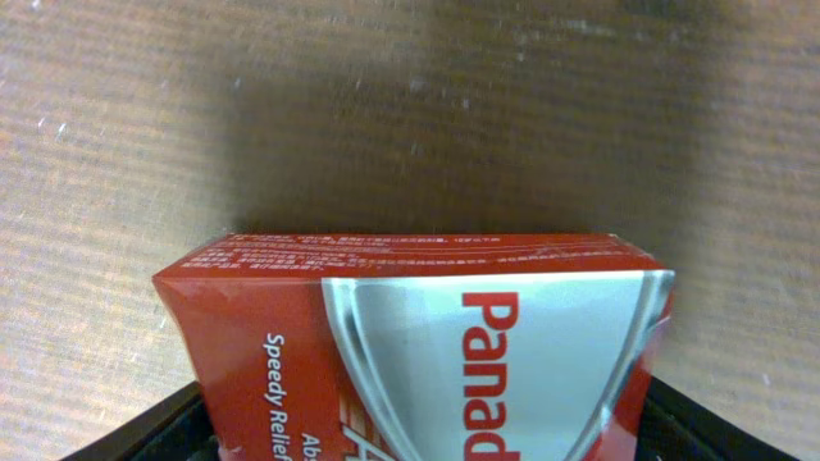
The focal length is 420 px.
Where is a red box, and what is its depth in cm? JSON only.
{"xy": [411, 347], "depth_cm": 6.5}
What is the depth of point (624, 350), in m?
0.065
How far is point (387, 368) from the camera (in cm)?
6.7
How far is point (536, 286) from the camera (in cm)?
6.3
